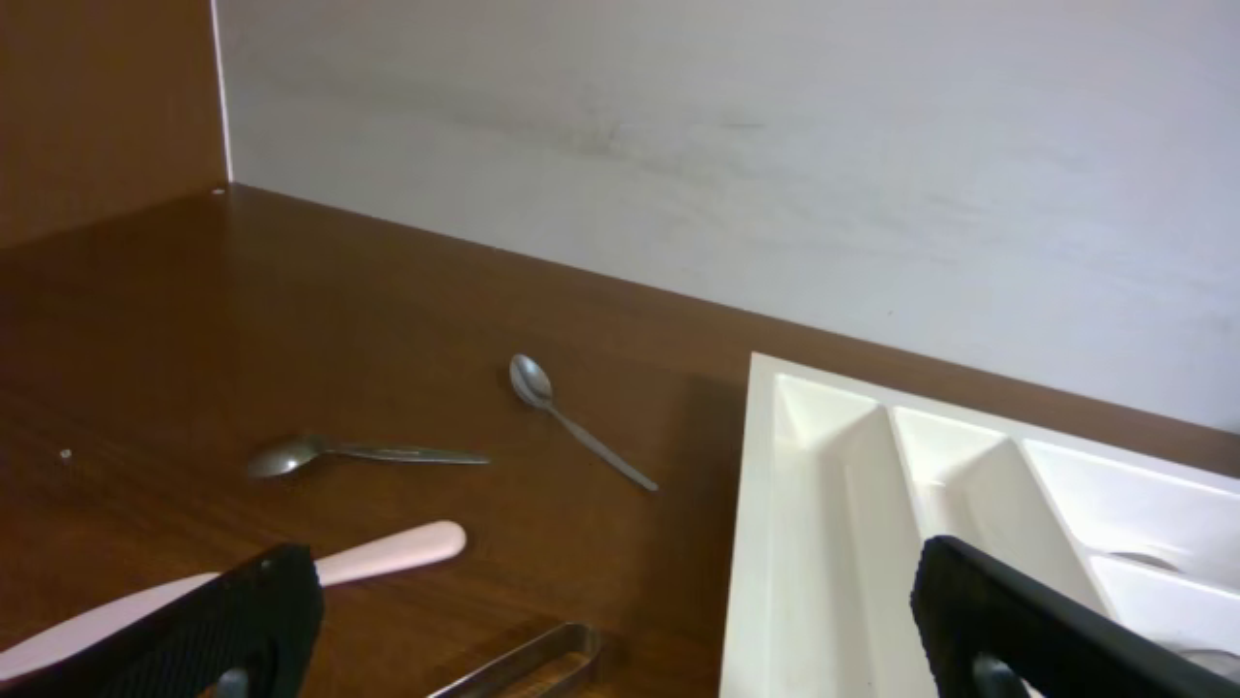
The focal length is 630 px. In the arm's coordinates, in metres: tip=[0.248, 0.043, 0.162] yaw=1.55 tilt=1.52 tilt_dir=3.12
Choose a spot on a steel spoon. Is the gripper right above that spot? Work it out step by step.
Steel spoon: pixel (531, 384)
Going straight down, the gripper lands: below the image
Offset right in the image: about -0.034 m
Offset up in the image: about 0.303 m
Image right, in the arm's axes = (cos(yaw), sin(yaw)) = (cos(1.55), sin(1.55)) = (0.021, 1.000)
Image up, in the arm's axes = (-sin(yaw), cos(yaw)) = (-1.000, 0.021)
Move = offset right * image right + offset up * image up = -0.034 * (0.021, 1.000) + 0.303 * (-1.000, 0.021) = (-0.304, -0.028) m
Target = tip + move = (0.248, 0.043) + (-0.304, -0.028) = (-0.056, 0.015) m
Distance to move = sqrt((-0.304)^2 + (-0.028)^2) = 0.305 m
Lined up (within 0.02 m)? 0.305 >= 0.02, so no
